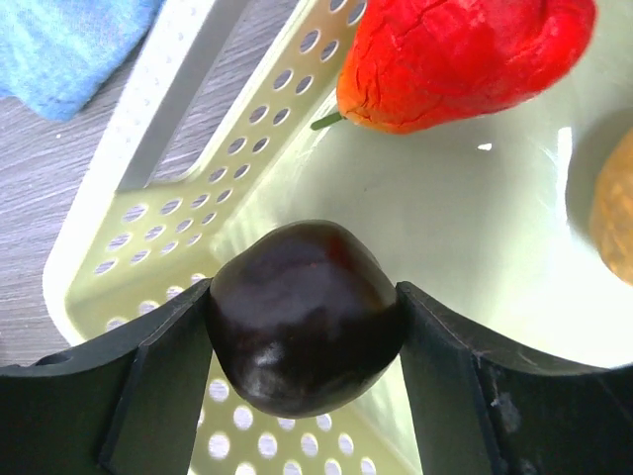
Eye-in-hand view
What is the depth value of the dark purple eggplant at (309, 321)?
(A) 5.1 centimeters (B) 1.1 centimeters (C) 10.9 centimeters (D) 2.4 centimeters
C
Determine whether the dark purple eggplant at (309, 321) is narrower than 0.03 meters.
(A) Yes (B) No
B
